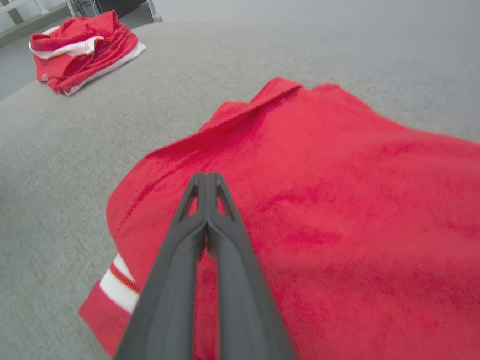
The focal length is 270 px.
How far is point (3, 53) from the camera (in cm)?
218.0
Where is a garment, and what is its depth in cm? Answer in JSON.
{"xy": [84, 47], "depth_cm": 34.5}
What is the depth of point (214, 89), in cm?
25.0
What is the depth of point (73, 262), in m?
0.162
